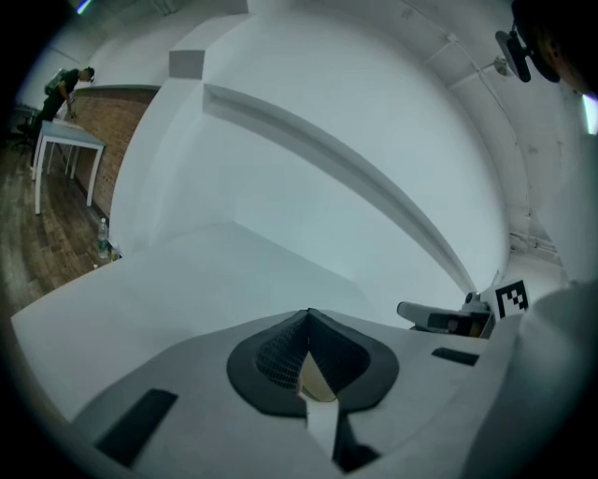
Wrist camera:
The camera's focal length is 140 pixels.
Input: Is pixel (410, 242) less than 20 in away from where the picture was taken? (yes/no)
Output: No.
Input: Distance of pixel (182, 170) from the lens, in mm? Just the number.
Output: 778
